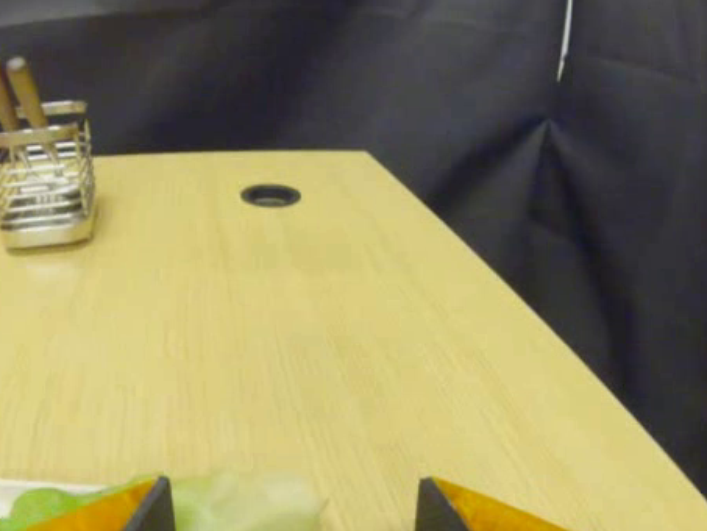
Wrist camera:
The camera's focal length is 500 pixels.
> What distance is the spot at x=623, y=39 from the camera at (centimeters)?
58.0 cm.
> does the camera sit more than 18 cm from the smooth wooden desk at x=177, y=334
Yes.
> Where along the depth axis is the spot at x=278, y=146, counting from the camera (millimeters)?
738 mm.
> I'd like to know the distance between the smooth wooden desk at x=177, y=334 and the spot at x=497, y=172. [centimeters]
71.1 cm.
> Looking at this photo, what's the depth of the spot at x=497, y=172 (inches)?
33.1 in.
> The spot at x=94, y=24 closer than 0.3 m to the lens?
No.
